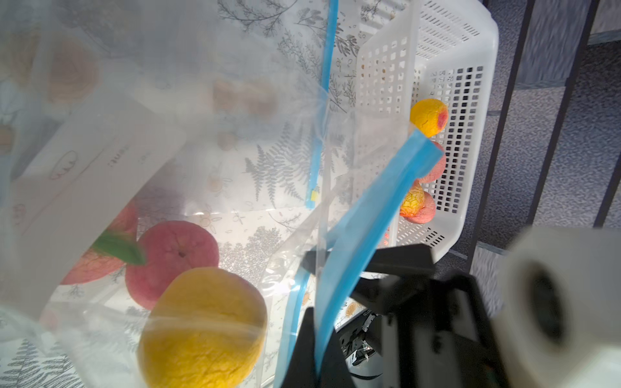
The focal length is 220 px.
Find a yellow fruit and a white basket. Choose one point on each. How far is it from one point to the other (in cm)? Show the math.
Yellow fruit: pixel (430, 111), depth ≈ 36.2 cm
White basket: pixel (447, 71), depth ≈ 39.3 cm
Offset in the image plane ≈ 9.0 cm
Depth offset = 39.3 - 36.2 = 3.1 cm
Straight-line distance = √(offset in the image plane² + depth offset²) = √(9.0² + 3.1²) = 9.5 cm
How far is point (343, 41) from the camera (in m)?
0.285
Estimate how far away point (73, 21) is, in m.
0.143
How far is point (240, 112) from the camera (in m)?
0.222
